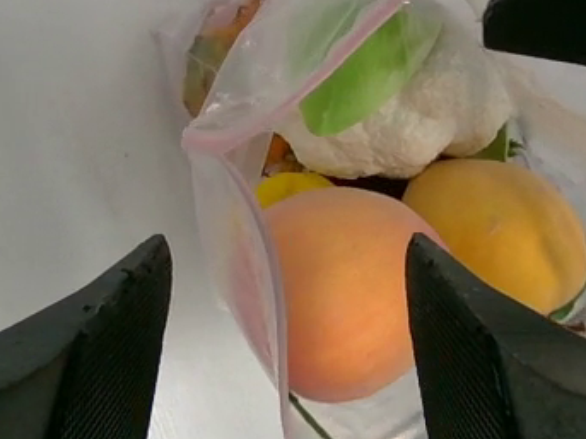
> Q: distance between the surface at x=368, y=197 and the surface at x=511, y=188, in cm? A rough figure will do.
About 6 cm
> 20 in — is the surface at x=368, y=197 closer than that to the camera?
Yes
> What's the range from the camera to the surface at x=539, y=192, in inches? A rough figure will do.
About 10 in
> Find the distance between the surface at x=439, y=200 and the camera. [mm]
About 265 mm
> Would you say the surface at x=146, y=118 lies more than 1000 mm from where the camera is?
No
